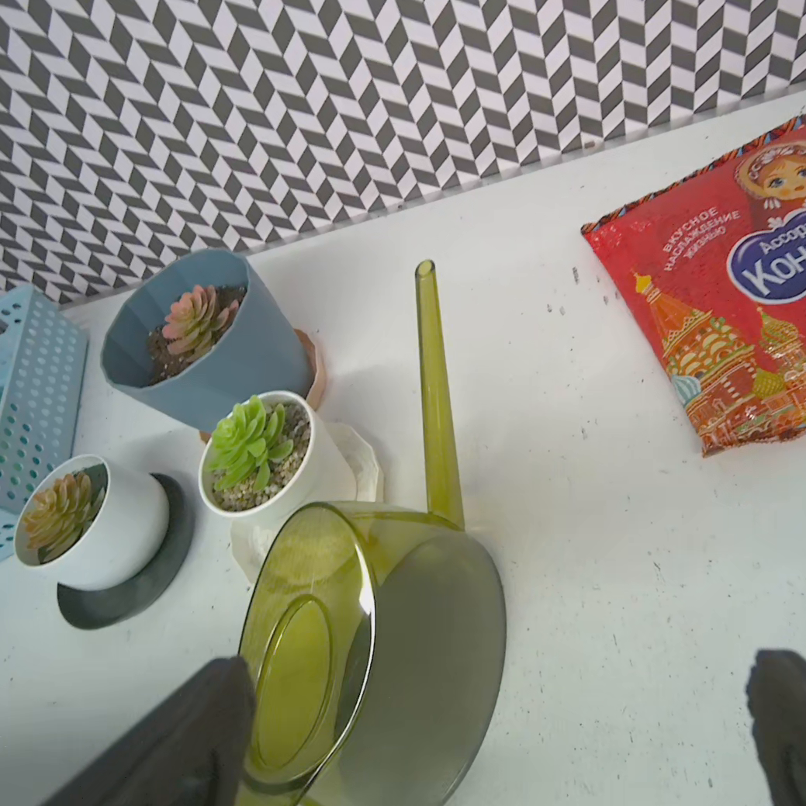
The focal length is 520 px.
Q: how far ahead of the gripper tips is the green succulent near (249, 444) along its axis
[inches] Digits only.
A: 9
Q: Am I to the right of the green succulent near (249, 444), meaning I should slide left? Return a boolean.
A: True
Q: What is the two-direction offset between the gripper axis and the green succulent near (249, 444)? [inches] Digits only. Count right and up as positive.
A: -6, -5
